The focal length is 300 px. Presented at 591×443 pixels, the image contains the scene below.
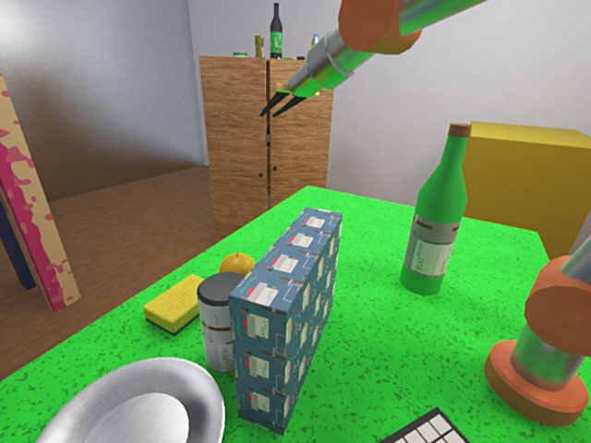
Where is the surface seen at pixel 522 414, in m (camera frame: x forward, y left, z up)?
(0.362, -0.272, -0.232)

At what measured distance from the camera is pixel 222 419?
1.090 ft

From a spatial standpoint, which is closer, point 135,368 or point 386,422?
point 386,422

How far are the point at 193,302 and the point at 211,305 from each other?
0.496ft

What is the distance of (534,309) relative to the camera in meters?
0.328

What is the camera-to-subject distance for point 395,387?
0.394 metres

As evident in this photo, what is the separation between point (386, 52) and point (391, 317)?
40.3 centimetres

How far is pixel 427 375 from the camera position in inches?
16.18

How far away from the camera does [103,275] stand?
6.504ft

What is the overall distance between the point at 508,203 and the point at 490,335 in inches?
53.41

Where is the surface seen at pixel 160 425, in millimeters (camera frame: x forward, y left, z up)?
(338, 151, -229)

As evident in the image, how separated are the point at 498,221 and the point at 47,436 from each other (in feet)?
6.133

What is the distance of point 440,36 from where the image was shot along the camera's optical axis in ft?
7.192

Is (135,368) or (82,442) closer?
(82,442)

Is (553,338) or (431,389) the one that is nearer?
(553,338)

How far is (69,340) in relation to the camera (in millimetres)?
445

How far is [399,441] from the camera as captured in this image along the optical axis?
319 mm

